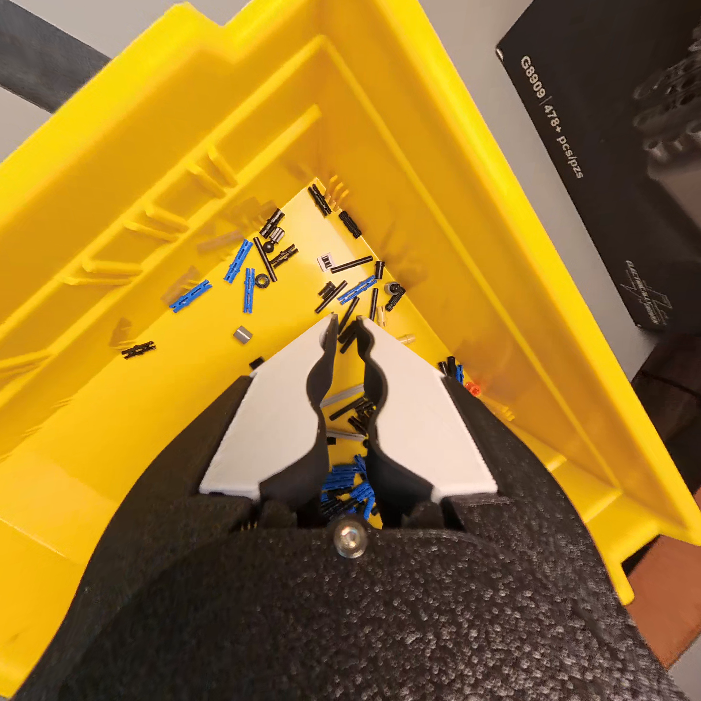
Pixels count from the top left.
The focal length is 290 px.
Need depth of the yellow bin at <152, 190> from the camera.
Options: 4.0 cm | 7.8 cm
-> 7.8 cm
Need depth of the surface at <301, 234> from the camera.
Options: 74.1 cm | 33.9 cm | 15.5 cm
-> 15.5 cm
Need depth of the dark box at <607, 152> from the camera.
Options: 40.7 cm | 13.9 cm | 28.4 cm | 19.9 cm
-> 13.9 cm
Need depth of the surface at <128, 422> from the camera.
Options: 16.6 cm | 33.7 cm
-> 16.6 cm
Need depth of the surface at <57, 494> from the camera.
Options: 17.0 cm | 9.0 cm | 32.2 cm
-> 17.0 cm
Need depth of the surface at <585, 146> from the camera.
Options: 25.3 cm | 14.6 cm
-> 14.6 cm
